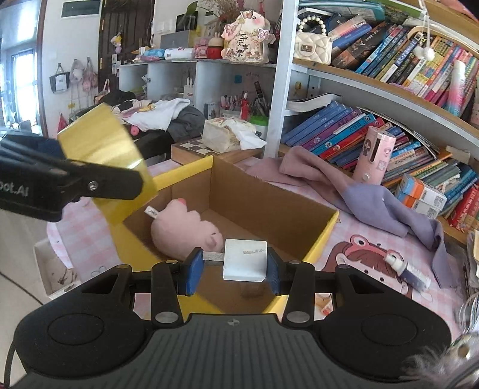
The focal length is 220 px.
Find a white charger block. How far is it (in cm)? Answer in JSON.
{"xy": [245, 258], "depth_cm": 13.0}
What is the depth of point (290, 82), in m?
0.617
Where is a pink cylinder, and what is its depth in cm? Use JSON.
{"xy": [374, 152], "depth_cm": 46.5}
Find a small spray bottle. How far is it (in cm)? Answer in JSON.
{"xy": [407, 269], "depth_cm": 30.7}
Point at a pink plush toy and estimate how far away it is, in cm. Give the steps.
Pixel: (182, 230)
Edge pixels: (168, 256), (200, 218)
Apparent size = √((200 − 168)² + (256 − 218)²) = 50 px
Physical size ≈ 7.5 cm
Distance = focal length × physical size ÷ apparent size = 220 × 7.5 ÷ 50 = 33.0 cm
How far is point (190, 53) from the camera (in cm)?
85.6
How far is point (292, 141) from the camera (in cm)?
70.0
